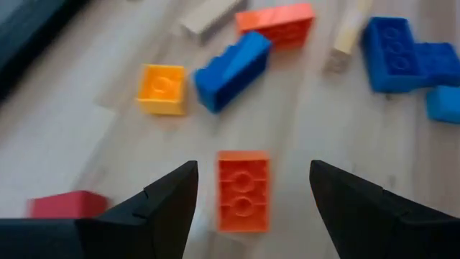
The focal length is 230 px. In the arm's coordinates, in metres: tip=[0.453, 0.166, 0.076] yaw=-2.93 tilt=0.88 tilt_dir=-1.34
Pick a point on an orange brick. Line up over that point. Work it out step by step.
Orange brick: pixel (244, 190)
Going straight down, the gripper lands at: (250, 192)
Offset right in the image ≈ -0.004 m
Offset up in the image ≈ 0.001 m
Image right, in the arm's axes = (cos(yaw), sin(yaw)) = (cos(-2.93), sin(-2.93)) = (-0.978, -0.210)
Image up, in the arm's axes = (-sin(yaw), cos(yaw)) = (0.210, -0.978)
Move = offset right × image right + offset up × image up = -0.004 × (-0.978, -0.210) + 0.001 × (0.210, -0.978) = (0.004, 0.000) m
New position = tip + move = (0.453, 0.166) + (0.004, 0.000) = (0.457, 0.166) m
Length of the move = √(0.004² + 0.000²) = 0.004 m
Lined up before moving (within 0.02 m)? 0.004 < 0.02, so yes
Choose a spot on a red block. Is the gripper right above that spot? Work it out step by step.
Red block: pixel (68, 203)
Going straight down, the gripper lands at: (250, 192)
Offset right in the image ≈ -0.103 m
Offset up in the image ≈ -0.008 m
Image right, in the arm's axes = (cos(yaw), sin(yaw)) = (cos(-2.93), sin(-2.93)) = (-0.978, -0.210)
Image up, in the arm's axes = (-sin(yaw), cos(yaw)) = (0.210, -0.978)
Move = offset right × image right + offset up × image up = -0.103 × (-0.978, -0.210) + (-0.008) × (0.210, -0.978) = (0.099, 0.029) m
New position = tip + move = (0.453, 0.166) + (0.099, 0.029) = (0.552, 0.195) m
Length of the move = √(0.099² + 0.029²) = 0.103 m
Lined up (within 0.02 m)? 0.103 ≥ 0.02, so no
